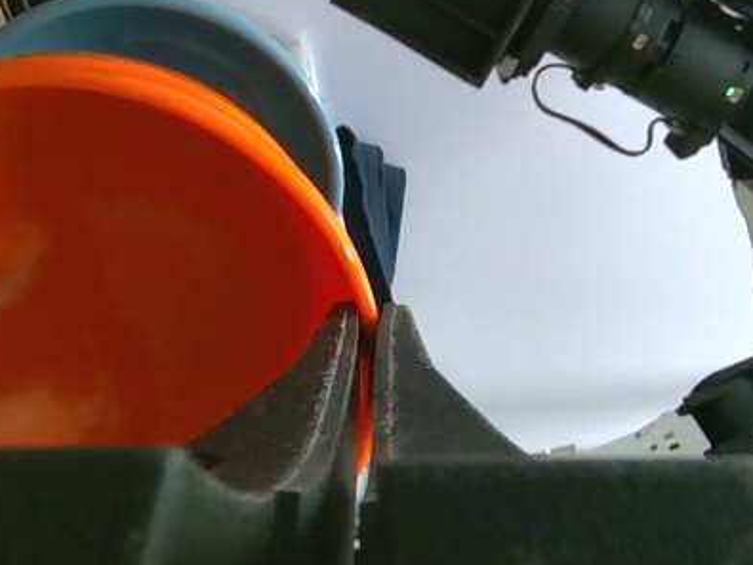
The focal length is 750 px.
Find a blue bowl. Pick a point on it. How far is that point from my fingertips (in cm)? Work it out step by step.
Where the fingertips would meet: pixel (371, 321), depth ≈ 14.9 cm
Blue bowl: pixel (193, 37), depth ≈ 21.5 cm
Forward = object depth − fingertip depth = 21.5 − 14.9 = 6.6 cm
Right of the fingertips ≈ -5.4 cm
Down from the fingertips ≈ -7.3 cm
Distance = √(forward² + right² + down²) = √(6.6² + (-5.4)² + (-7.3)²) = 11.2 cm
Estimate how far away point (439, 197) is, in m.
0.783
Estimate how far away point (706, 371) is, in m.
0.915
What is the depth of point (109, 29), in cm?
20.7
